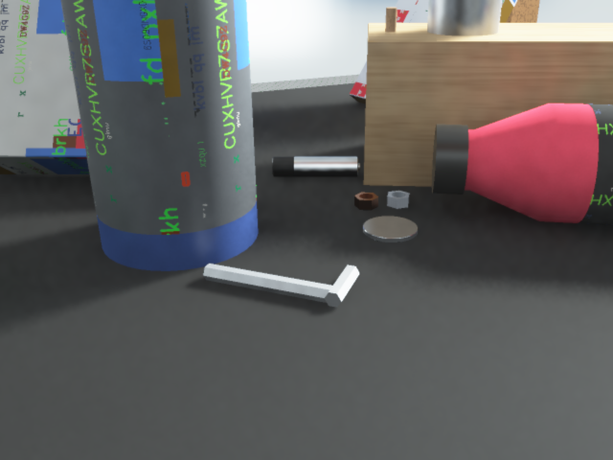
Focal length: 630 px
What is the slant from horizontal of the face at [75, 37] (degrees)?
90
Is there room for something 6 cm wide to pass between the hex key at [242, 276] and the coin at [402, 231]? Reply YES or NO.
NO
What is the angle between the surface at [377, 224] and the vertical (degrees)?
90
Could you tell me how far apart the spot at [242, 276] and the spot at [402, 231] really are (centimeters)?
8
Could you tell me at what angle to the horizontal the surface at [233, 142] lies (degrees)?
90
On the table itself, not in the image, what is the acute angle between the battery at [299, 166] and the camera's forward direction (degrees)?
87
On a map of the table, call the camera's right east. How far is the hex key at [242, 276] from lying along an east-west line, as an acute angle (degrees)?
21
